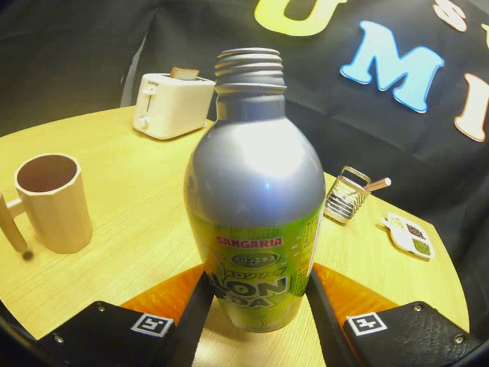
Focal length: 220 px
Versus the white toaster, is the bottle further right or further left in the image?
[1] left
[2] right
[2]
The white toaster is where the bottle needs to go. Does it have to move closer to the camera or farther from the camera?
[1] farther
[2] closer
[1]
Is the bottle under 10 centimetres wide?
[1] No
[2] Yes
[2]
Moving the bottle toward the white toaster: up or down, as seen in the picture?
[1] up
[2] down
[1]
